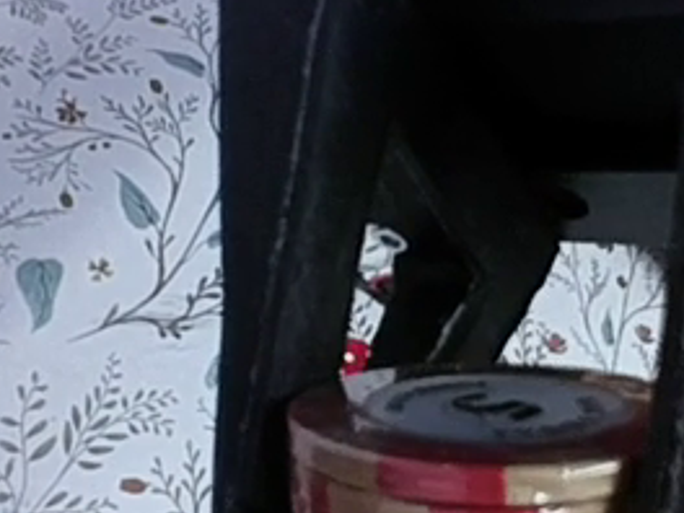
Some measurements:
Input: Can you tell how far the spot at column 638, row 11 is from the camera?
Output: ~91 millimeters
Input: Q: distance between the spot at column 361, row 42 and the spot at column 91, row 281?
Output: ~275 millimeters
Input: Identify the one closer to the camera: the spot at column 200, row 314 or the spot at column 361, row 42.
Output: the spot at column 361, row 42
Input: How much is the distance from the spot at column 218, row 288 to the spot at column 34, row 250?
Output: ~79 millimeters
Input: Report the depth value at the spot at column 218, row 288.
Output: ~367 millimeters
Input: How far is the spot at column 91, row 281 from where the picture was taken?
Output: ~350 millimeters
Input: What's the camera's distance to the spot at column 110, row 449?
Output: ~311 millimeters
Input: Please tell me the depth of the spot at column 34, row 250 as seen from the camera.
Output: ~350 millimeters
